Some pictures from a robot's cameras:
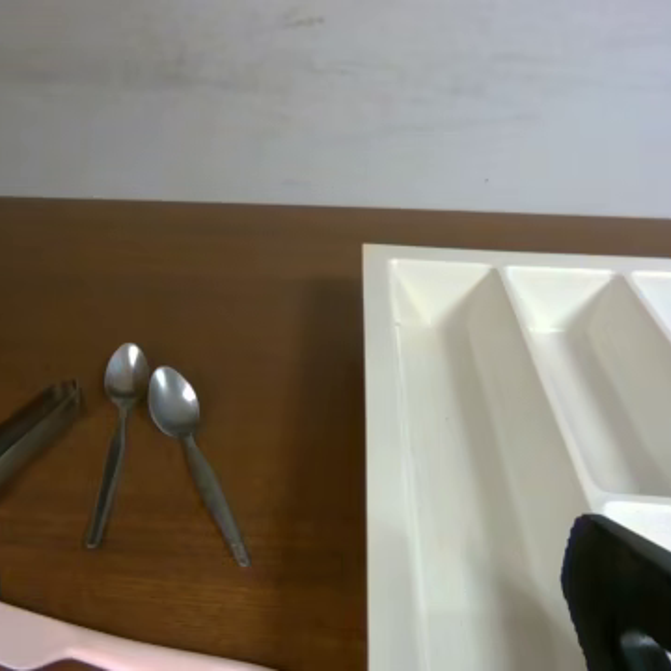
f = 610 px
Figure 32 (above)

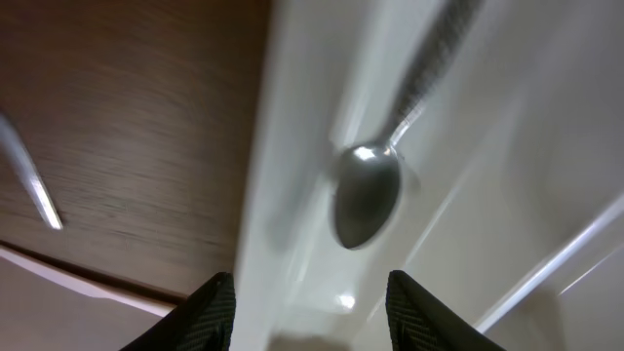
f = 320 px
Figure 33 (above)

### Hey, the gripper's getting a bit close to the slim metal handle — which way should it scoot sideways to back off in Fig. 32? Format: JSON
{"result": "right"}

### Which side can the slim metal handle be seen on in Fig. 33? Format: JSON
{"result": "left"}

